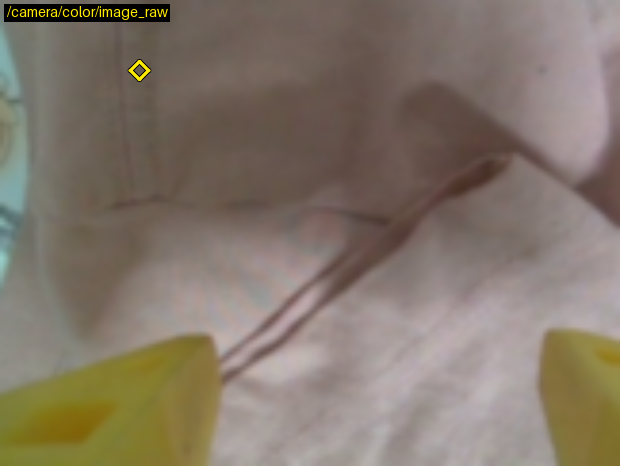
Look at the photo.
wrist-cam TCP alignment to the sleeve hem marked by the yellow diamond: 4.6 cm left; 4.1 cm up
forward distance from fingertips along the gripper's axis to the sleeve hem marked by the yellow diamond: 3.2 cm
